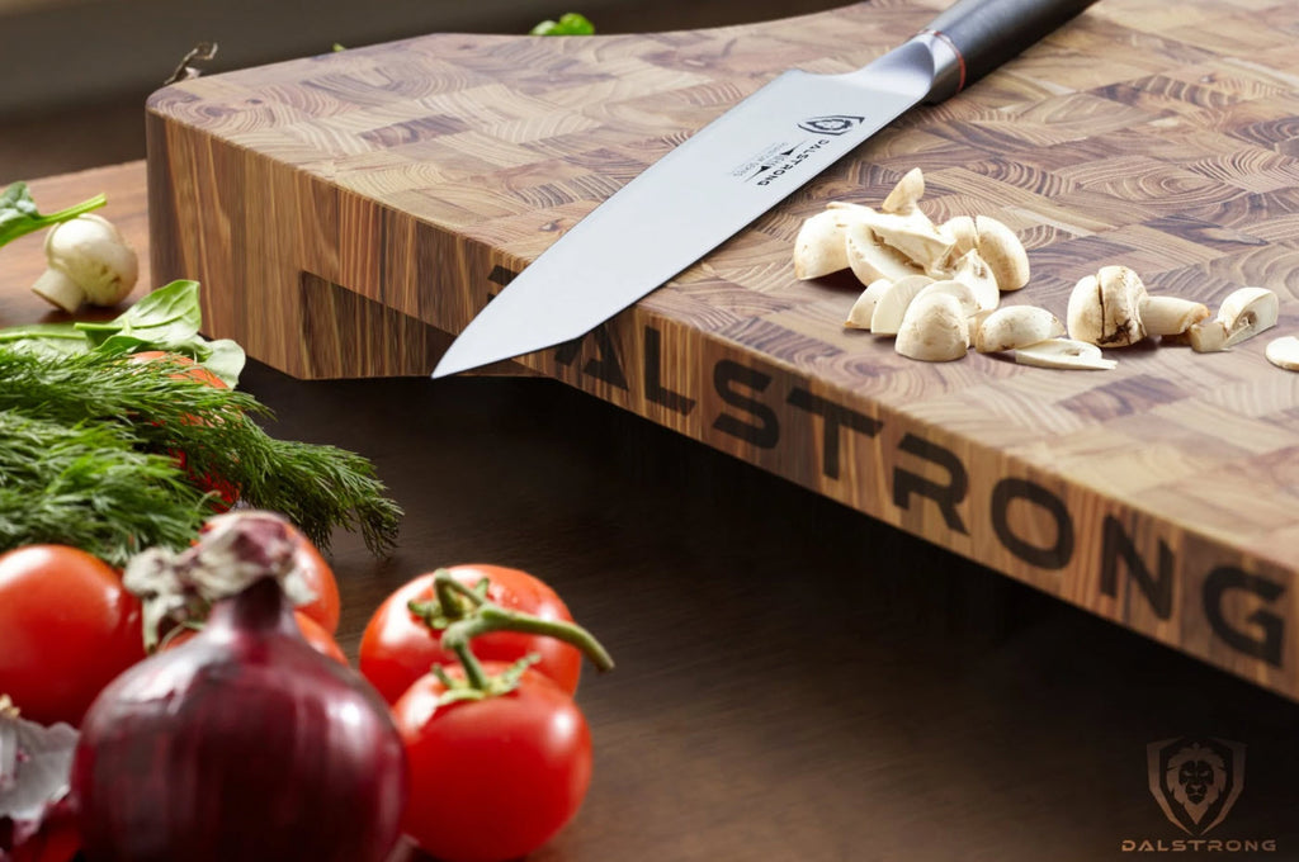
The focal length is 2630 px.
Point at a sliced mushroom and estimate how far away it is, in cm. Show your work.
Pixel: (902, 233)
Edges: (830, 204), (945, 254)
Span in the image = √((945 − 830)² + (254 − 204)²) = 125 px
Real span ≈ 4.0 cm
Distance from the camera = focal length × real span ÷ span in the image = 2630 × 4.0 ÷ 125 = 84.2 cm
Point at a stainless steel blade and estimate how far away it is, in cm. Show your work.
Pixel: (694, 203)
Edges: (433, 374), (943, 43)
Span in the image = √((943 − 433)² + (374 − 43)²) = 608 px
Real span ≈ 20.3 cm
Distance from the camera = focal length × real span ÷ span in the image = 2630 × 20.3 ÷ 608 = 87.8 cm
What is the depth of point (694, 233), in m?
0.856
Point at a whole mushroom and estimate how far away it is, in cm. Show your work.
Pixel: (88, 264)
Edges: (32, 285), (133, 250)
Span in the image = √((133 − 32)² + (285 − 250)²) = 107 px
Real span ≈ 4.2 cm
Distance from the camera = focal length × real span ÷ span in the image = 2630 × 4.2 ÷ 107 = 103.2 cm
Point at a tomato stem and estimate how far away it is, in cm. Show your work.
Pixel: (527, 626)
Edges: (447, 626), (612, 657)
Span in the image = √((612 − 447)² + (657 − 626)²) = 168 px
Real span ≈ 4.3 cm
Distance from the camera = focal length × real span ÷ span in the image = 2630 × 4.3 ÷ 168 = 67.3 cm
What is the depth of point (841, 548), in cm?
84.0
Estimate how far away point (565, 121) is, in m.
1.003
